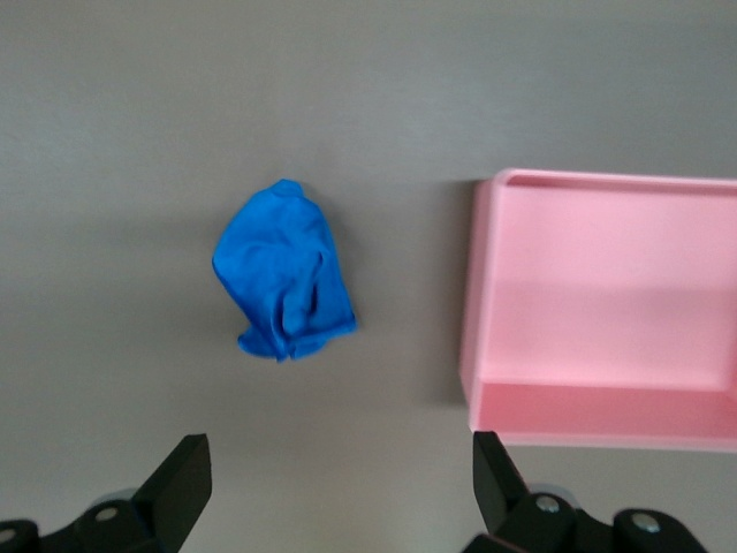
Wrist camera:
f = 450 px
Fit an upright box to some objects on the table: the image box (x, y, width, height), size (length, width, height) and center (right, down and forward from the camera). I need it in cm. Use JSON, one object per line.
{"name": "blue cloth", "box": [212, 180, 145, 182], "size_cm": [17.7, 12.4, 3.8], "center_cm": [-9.0, 0.1, 45.1]}

